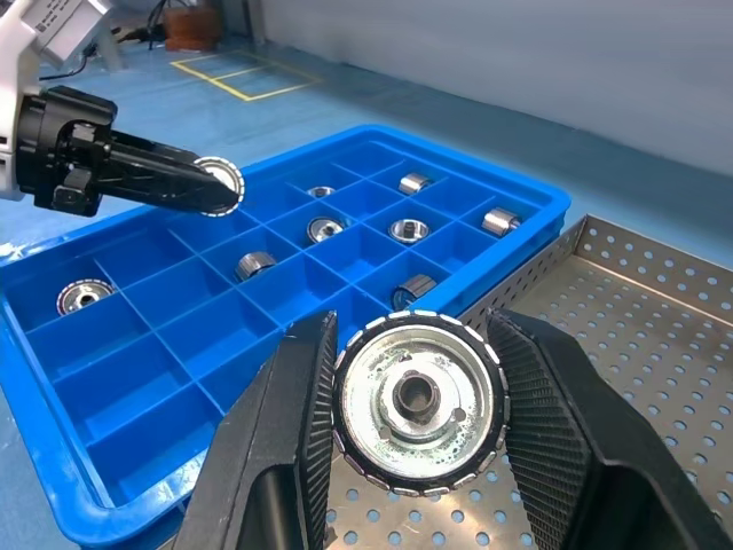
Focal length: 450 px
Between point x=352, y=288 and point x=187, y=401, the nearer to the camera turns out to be point x=187, y=401.
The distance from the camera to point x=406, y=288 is thirty centimetres.
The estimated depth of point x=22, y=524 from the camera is twenty-three centimetres.
